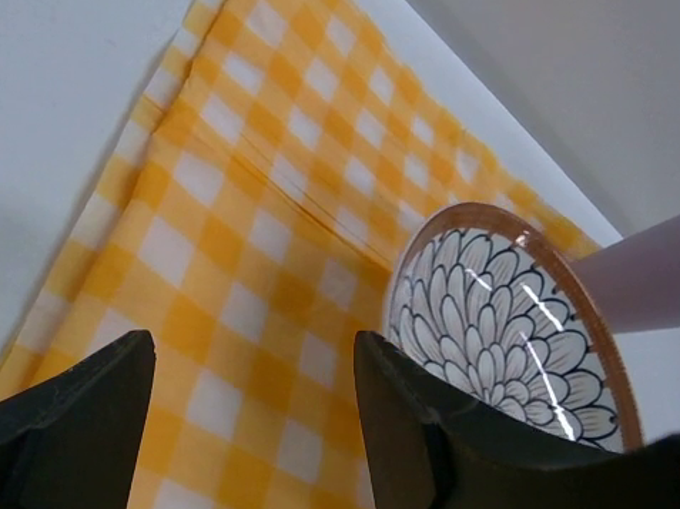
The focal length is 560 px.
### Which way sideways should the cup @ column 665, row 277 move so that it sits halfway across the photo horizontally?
left

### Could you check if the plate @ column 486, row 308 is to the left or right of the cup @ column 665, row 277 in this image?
left

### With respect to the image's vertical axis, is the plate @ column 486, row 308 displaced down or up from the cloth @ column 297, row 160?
down

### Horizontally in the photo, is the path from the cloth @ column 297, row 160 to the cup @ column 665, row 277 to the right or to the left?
right

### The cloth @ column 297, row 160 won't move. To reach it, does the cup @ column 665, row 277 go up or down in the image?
up

